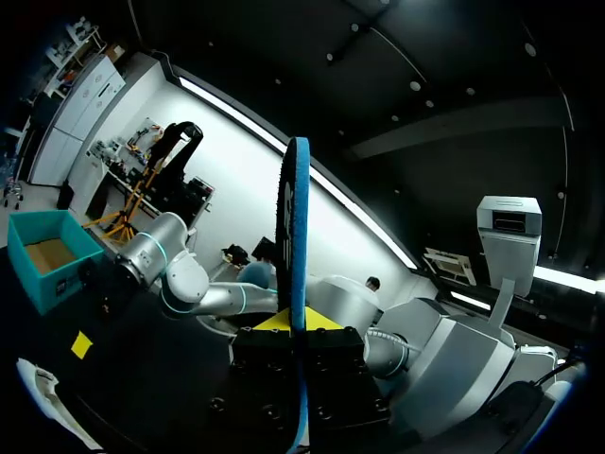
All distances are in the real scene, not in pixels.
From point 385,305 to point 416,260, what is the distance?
1324 millimetres

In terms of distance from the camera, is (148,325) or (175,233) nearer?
(175,233)

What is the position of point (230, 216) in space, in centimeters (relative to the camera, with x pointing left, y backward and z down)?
(108.0, -291.2, -23.8)

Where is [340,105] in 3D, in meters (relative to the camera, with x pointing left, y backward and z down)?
(-0.564, -2.393, -1.791)

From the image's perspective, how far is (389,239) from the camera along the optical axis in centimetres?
368.1

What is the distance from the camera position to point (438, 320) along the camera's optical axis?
14.48 inches

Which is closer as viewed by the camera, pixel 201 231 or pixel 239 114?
pixel 239 114

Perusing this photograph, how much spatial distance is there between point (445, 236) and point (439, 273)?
0.797 metres

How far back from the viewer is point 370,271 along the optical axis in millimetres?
4043

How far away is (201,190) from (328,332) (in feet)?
9.363

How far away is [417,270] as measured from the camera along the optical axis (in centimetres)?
422.8

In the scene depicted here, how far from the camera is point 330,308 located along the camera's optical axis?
1.025 ft

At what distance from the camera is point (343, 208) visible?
3675mm

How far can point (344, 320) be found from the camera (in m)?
0.298

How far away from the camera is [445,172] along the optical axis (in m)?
2.122

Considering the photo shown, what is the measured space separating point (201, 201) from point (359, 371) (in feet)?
8.914

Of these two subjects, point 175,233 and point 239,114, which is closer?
point 175,233

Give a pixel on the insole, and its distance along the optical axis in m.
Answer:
(296,236), 0.088 m
